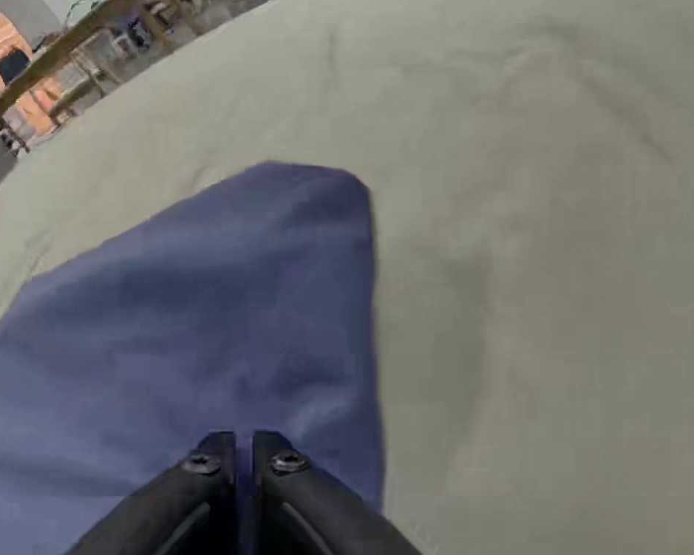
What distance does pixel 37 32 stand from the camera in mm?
4762

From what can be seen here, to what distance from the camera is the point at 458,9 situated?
0.33 metres

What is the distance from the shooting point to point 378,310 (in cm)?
16.5

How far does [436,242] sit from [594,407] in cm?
9.1

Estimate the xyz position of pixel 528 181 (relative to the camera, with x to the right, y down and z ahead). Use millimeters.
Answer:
(82, -41, 175)

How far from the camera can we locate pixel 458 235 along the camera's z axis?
0.566ft

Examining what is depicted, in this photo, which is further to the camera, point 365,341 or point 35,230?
point 35,230

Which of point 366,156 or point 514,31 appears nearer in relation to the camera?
point 366,156

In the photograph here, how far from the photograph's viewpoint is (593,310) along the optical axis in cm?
12.9

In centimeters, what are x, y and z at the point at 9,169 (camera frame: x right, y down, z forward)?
(-233.7, -77.1, 221.7)

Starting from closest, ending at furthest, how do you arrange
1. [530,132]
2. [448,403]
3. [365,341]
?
[448,403] < [365,341] < [530,132]

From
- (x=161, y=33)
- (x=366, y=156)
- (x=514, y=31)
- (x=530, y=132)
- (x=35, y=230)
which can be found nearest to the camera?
(x=530, y=132)

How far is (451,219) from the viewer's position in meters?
0.18

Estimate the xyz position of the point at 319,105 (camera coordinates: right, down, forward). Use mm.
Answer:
(-17, -131, 303)

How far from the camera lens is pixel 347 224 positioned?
199 millimetres

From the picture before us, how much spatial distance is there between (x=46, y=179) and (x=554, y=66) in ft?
2.62

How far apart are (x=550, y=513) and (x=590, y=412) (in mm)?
31

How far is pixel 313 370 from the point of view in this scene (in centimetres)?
13.9

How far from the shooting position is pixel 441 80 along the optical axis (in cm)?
25.7

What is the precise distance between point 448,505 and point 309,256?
0.12 m

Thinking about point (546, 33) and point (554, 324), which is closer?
point (554, 324)

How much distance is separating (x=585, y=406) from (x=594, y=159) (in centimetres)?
11.2

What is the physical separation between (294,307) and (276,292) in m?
0.01
